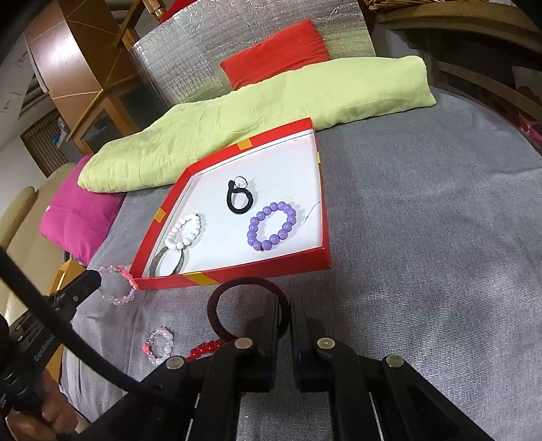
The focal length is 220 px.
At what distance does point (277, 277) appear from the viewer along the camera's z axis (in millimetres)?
191

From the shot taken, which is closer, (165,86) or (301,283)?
(301,283)

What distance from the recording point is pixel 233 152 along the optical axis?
0.397 meters

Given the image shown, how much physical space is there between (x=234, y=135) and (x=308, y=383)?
41.1 centimetres

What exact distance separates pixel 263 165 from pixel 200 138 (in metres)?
0.175

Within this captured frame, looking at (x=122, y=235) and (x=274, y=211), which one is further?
(x=122, y=235)

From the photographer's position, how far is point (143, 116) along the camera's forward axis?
86.4 cm

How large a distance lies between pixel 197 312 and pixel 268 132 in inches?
11.81

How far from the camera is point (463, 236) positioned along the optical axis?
139mm

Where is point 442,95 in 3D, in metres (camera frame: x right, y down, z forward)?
(0.342, -0.270, 0.297)

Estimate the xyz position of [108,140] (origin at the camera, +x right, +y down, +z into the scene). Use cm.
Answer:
(-81.7, -42.4, 84.4)

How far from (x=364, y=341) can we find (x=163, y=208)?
1.160 feet

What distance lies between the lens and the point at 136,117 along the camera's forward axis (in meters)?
0.825

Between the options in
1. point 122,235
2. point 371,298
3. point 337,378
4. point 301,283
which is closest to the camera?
point 337,378

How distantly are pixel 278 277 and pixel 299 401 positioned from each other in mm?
106

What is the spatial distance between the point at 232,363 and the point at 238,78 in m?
0.961

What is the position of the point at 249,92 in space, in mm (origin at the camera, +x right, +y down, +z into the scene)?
(-49, -279, 425)

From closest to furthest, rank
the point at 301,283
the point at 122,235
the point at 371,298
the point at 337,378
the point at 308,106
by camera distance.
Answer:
the point at 337,378 → the point at 371,298 → the point at 301,283 → the point at 308,106 → the point at 122,235

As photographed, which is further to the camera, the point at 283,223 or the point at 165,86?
the point at 165,86

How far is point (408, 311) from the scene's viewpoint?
0.124 m

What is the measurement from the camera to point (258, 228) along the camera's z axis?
23.9 centimetres

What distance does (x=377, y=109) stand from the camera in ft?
1.048

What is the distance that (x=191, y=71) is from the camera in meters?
0.801
